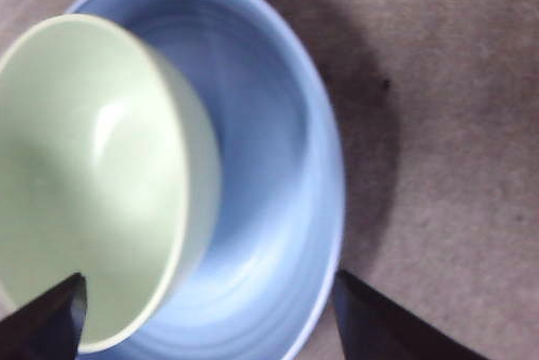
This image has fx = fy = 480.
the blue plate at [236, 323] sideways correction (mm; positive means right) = +12
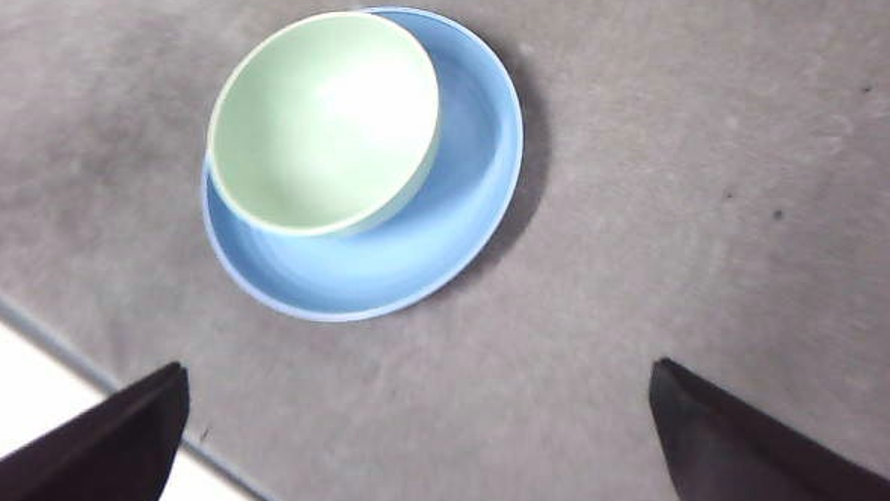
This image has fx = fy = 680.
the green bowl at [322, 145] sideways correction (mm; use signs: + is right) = -60
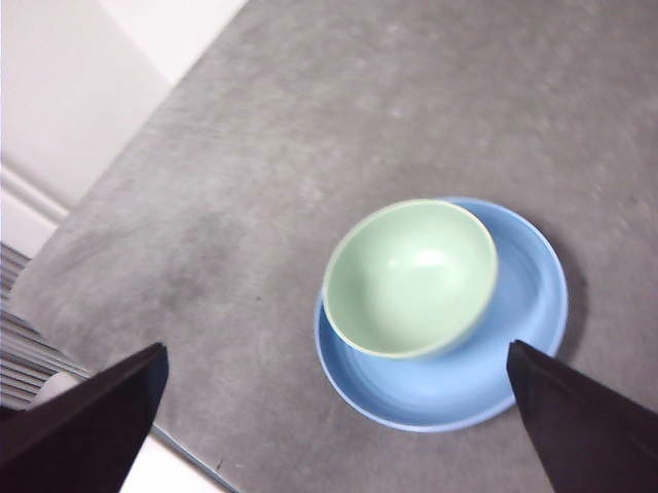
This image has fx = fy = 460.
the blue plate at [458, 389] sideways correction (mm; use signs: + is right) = +88
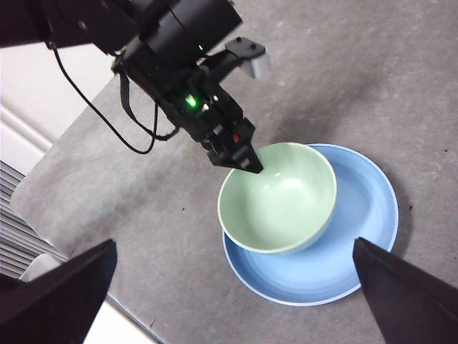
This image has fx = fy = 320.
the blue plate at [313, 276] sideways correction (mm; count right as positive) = +83
